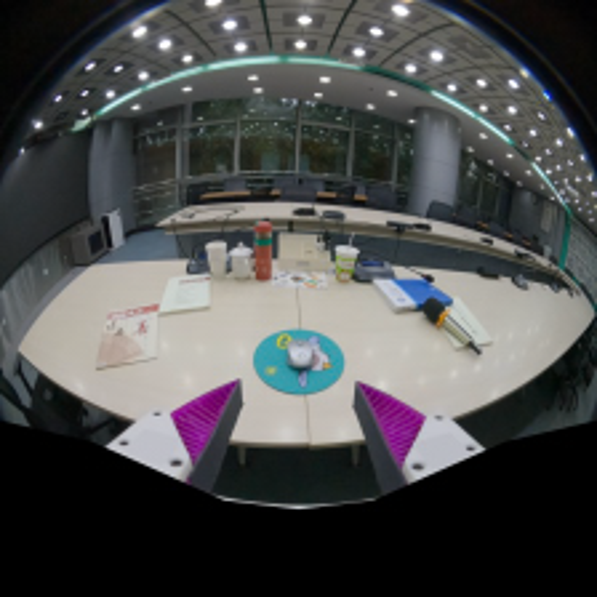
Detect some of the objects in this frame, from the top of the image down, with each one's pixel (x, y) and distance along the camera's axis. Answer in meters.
1. black microphone: [398, 227]; 1.914 m
2. red bottle: [262, 233]; 0.808 m
3. white paper cup: [217, 251]; 0.831 m
4. beige box: [294, 251]; 1.000 m
5. white paper cup: [345, 257]; 0.852 m
6. white teapot: [238, 257]; 0.835 m
7. blue folder: [419, 291]; 0.834 m
8. white notebook: [182, 294]; 0.762 m
9. black microphone: [438, 313]; 0.670 m
10. white notebook: [459, 313]; 0.744 m
11. beige illustrated booklet: [129, 334]; 0.563 m
12. round teal mat: [267, 361]; 0.544 m

